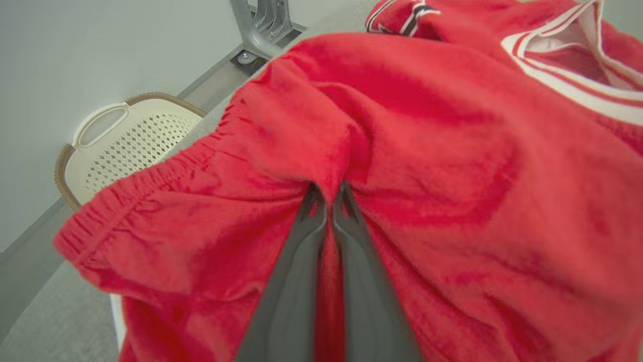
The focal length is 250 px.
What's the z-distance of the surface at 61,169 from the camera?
38cm
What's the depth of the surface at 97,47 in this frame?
39cm
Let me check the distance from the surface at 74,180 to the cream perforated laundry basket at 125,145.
12cm
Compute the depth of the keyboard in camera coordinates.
I can't tell, because I don't see any keyboard.
